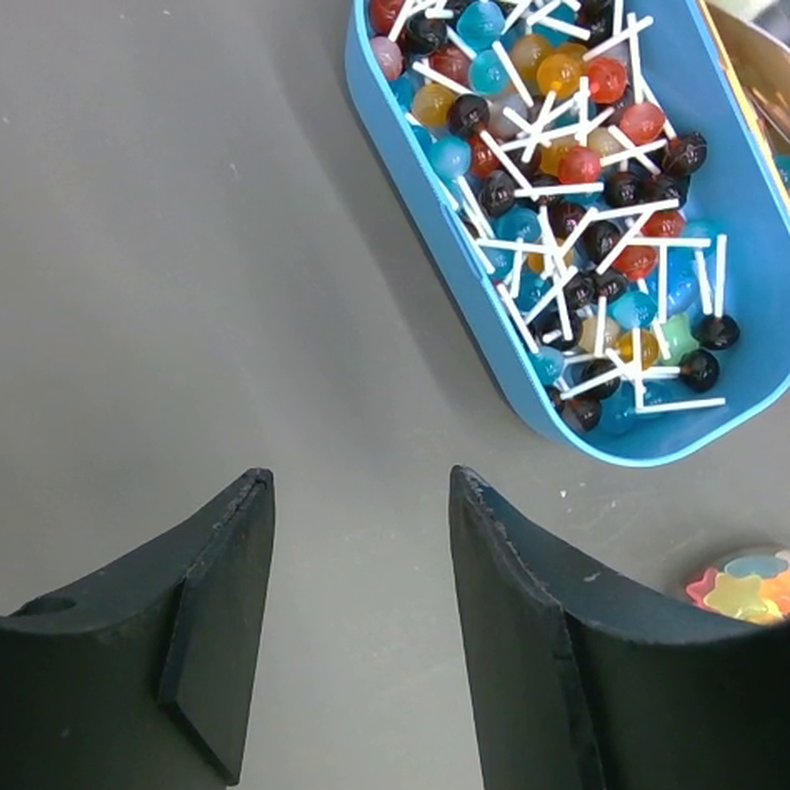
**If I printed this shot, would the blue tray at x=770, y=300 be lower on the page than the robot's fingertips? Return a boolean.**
False

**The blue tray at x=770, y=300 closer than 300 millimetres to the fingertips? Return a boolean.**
True

